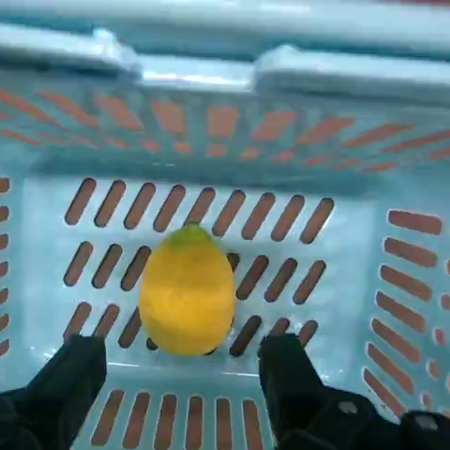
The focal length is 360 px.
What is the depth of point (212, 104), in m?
0.113
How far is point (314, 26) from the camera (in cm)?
8.2
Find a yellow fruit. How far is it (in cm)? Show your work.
Position in the image: (187, 298)
Edge pixels: (187, 225), (187, 355)
Span in pixels = 355 - 225 = 130 px
Physical span ≈ 8.5 cm
Depth = focal length · physical span / span in pixels = 360 · 8.5 / 130 = 23.5 cm
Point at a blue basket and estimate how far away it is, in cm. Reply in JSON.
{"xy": [18, 160], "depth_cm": 24.6}
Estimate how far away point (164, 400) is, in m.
0.261
